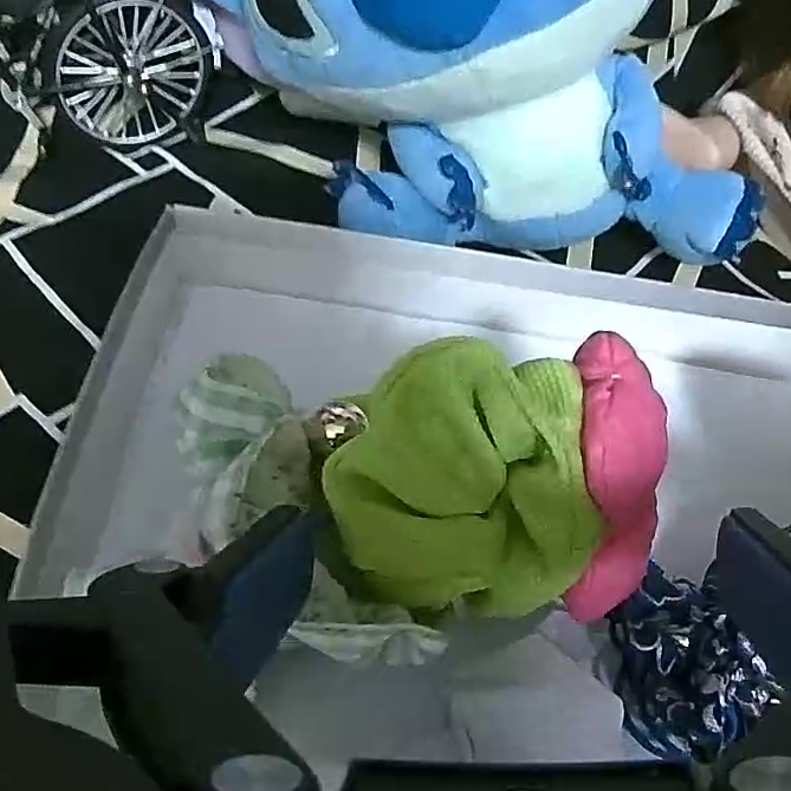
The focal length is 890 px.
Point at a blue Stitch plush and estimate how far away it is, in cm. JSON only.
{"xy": [455, 13], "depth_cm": 25.2}
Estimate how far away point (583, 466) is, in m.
0.170
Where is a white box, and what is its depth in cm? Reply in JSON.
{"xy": [148, 321], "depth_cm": 24.5}
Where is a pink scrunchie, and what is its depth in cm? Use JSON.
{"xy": [622, 439], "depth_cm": 17.0}
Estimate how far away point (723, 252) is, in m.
0.318
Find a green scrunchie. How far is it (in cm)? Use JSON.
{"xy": [455, 474], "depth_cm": 16.4}
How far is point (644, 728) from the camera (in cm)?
18.6
